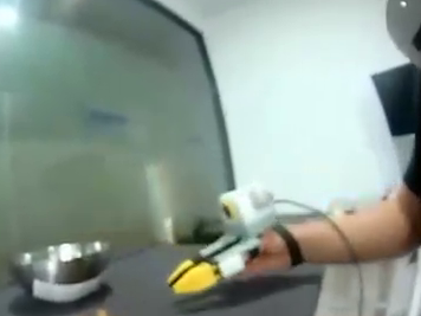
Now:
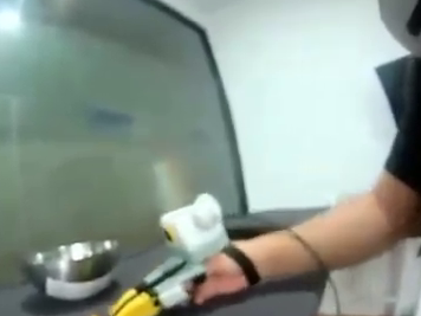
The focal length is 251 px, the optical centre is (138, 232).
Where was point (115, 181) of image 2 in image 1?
[107, 182]
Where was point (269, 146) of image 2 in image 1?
[262, 151]
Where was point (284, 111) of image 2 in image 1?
[279, 117]
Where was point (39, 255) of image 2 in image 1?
[27, 255]
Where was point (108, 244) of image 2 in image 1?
[98, 245]
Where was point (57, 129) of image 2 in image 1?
[50, 128]
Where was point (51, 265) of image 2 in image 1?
[39, 266]
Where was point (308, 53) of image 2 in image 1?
[305, 60]
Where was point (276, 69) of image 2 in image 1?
[272, 74]
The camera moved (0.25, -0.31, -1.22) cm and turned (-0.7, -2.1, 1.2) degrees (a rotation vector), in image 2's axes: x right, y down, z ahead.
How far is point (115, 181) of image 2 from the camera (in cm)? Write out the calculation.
Same point in image 1: (107, 182)
Lens distortion: small
Corrected for the turn = (107, 182) rotated by (0.7, 2.1, -1.2) degrees = (115, 180)
Disparity in y = 180 - 181 = -1 px, too small to triangulate
Depth ≈ 95.6 cm
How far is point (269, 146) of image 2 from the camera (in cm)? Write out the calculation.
Same point in image 1: (262, 151)
Lens distortion: too large to triangulate
Depth ≈ 135.8 cm
